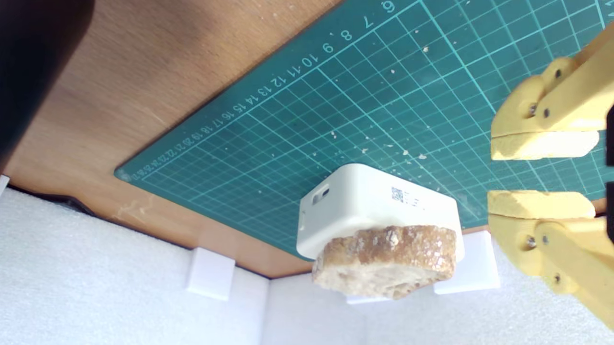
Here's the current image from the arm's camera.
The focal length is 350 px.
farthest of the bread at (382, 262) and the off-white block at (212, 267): The off-white block.
